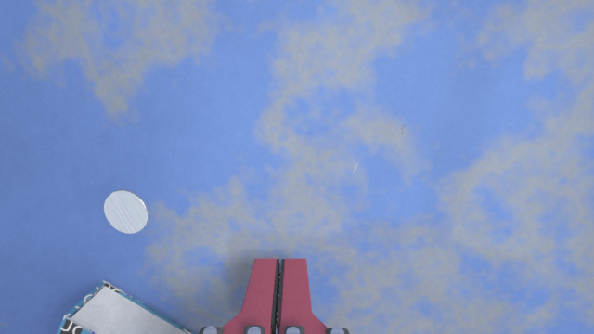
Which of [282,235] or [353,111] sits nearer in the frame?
[353,111]

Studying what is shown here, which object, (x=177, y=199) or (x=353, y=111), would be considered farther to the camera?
(x=177, y=199)

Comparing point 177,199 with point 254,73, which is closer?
point 254,73

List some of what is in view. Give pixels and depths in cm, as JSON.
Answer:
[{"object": "coin", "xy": [126, 211], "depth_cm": 17.4}]

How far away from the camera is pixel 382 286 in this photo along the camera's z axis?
0.556 ft

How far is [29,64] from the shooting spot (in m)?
0.16

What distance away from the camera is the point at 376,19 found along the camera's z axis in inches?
5.37

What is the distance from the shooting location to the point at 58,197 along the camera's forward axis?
18.0 cm

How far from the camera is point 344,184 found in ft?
0.52

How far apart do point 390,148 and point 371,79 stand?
0.03 m

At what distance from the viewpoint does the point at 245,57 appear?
14.7cm

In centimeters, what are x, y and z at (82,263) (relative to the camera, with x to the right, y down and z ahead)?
(-11.5, 5.1, 19.0)

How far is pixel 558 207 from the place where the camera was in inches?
5.82

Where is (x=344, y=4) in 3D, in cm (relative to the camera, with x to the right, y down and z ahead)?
(1.8, -6.3, 13.6)

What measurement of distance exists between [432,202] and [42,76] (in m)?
0.18

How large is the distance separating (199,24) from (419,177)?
0.368ft

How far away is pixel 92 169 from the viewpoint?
6.78 inches

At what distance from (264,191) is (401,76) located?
7.7cm
